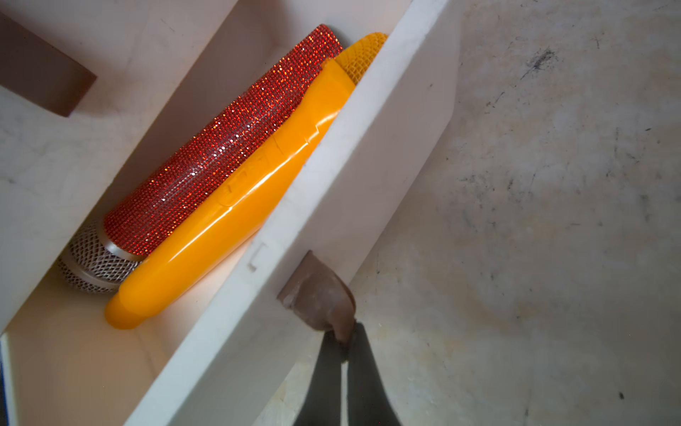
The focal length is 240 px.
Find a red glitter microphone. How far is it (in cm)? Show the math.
Position in the image: (110, 246)
Edges: (71, 286), (329, 28)
Size in pixels = √((329 - 71)² + (286 - 28)²) = 365 px
Actual size ≈ 23.3 cm
Depth = focal length · actual size / size in pixels = 240 · 23.3 / 365 = 15.3 cm
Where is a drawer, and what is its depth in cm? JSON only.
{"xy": [202, 364], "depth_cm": 7.1}
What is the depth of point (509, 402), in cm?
15.6
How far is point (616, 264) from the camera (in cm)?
15.7
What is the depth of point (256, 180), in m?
0.142
